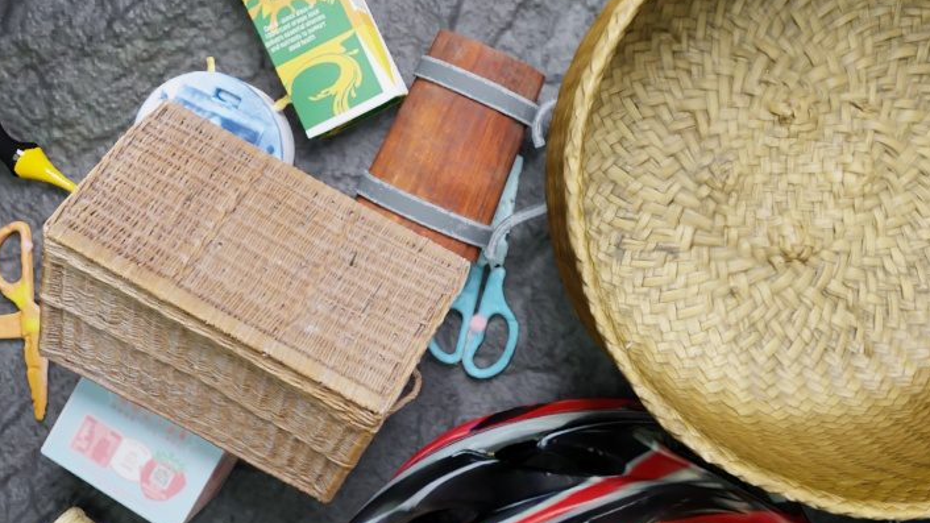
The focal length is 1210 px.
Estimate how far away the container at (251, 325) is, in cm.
63.7
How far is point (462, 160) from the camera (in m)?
0.642
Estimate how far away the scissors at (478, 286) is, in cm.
72.3
